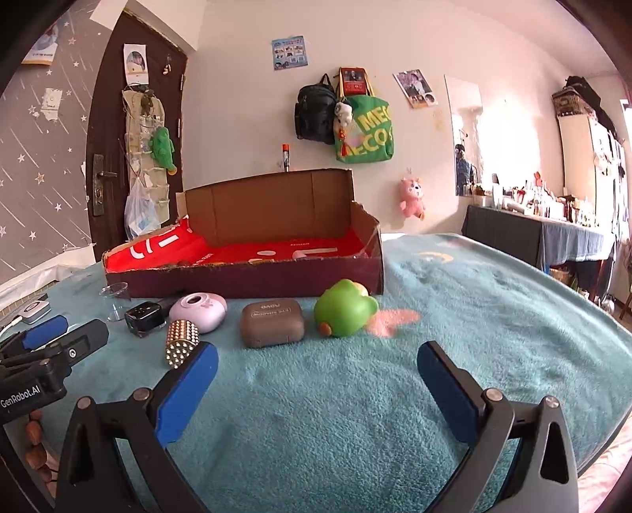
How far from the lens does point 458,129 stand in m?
1.163

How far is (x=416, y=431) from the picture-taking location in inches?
3.45

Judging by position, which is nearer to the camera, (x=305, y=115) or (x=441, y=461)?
(x=441, y=461)

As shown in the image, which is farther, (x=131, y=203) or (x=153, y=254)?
(x=131, y=203)

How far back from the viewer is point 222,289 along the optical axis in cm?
23.8

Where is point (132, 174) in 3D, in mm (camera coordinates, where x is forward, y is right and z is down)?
(808, -851, -462)

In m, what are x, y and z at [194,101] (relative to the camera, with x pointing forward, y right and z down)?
(1.133, -0.801, -1.129)

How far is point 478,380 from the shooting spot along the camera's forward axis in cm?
10.8

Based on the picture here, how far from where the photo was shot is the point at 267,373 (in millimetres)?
137

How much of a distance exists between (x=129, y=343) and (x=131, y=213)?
0.978 metres

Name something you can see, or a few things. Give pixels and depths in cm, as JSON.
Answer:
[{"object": "green toy", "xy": [345, 307], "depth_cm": 16.6}, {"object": "brown case", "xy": [273, 323], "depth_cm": 16.4}]

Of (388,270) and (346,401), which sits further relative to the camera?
(388,270)

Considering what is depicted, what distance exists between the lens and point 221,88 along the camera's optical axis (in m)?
1.114

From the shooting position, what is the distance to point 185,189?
1.332m

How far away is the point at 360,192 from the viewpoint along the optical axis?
1330mm

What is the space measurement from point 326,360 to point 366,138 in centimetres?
122.5

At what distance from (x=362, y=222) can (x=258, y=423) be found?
0.881 ft

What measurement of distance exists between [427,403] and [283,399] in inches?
2.99
